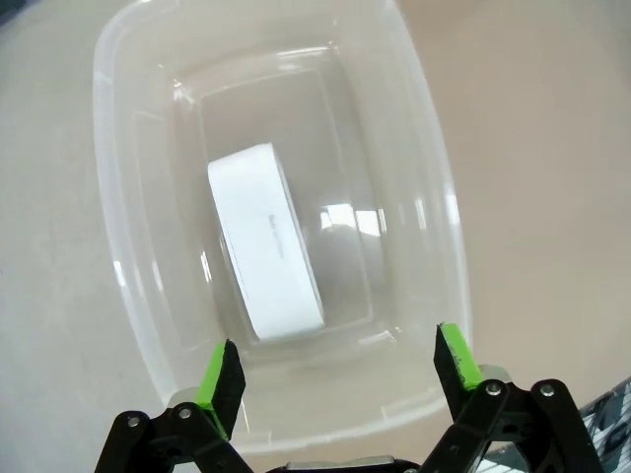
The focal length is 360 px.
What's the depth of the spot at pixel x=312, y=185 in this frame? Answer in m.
It's 0.309 m away.

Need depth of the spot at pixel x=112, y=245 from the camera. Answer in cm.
Estimated at 20.5 cm.

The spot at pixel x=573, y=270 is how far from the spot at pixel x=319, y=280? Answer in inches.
That's roughly 11.0 in.

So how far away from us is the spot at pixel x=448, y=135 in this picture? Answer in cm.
The depth is 30.6 cm.

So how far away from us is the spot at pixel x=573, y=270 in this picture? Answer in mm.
Depth: 319 mm.

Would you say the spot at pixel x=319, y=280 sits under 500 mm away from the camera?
yes

